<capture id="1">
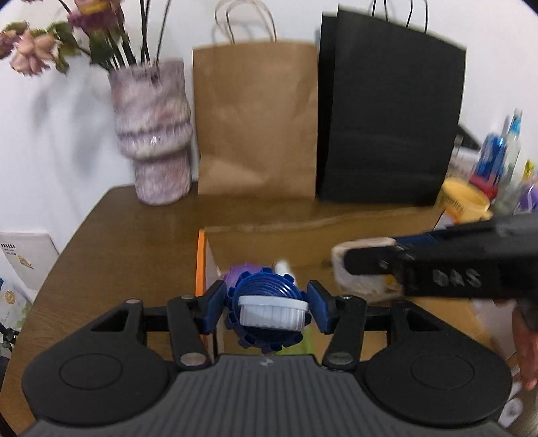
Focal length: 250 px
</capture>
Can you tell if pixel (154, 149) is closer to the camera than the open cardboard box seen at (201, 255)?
nope

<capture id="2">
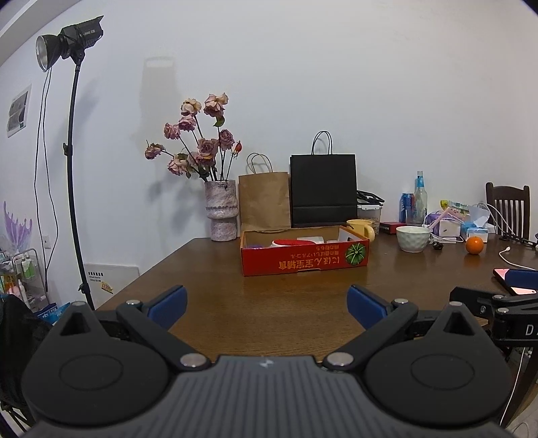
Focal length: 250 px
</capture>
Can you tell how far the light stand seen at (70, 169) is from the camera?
The camera is 0.75 metres from the light stand seen at (70, 169).

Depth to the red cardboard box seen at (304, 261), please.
Roughly 0.60 metres.

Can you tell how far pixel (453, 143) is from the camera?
About 0.95 metres from the camera.

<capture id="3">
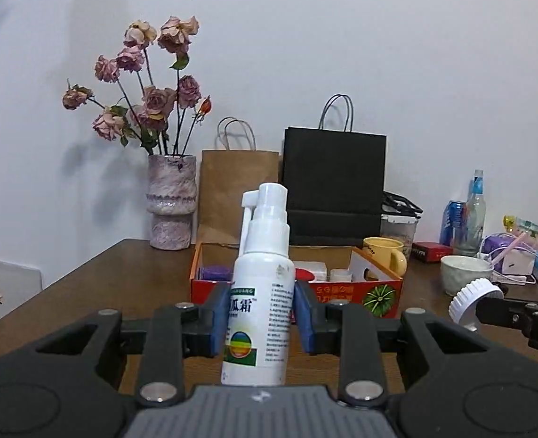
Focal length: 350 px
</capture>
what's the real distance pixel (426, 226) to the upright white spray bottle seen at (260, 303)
I get 0.97 metres.

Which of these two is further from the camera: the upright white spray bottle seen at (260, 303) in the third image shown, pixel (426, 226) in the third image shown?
Pixel (426, 226) in the third image shown is deeper.

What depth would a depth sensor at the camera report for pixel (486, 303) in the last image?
Looks like 0.20 metres.

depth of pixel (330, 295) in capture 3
0.51 metres or so.

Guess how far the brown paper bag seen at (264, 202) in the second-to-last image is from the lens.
1.00 metres.

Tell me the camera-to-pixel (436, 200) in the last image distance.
Its depth is about 0.96 metres.

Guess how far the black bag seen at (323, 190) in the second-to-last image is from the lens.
It's about 0.93 metres away.

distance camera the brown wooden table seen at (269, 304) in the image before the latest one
About 0.45 metres from the camera.

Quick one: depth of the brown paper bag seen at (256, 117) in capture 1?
0.37 metres from the camera.

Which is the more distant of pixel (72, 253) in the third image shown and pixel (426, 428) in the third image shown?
Pixel (72, 253) in the third image shown, I'd say.

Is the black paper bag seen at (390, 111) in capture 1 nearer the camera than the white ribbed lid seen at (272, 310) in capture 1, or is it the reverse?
Should be the white ribbed lid.

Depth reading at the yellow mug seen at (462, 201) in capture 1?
I'd estimate 0.30 metres.

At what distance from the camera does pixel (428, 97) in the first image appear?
Looks like 0.31 metres.

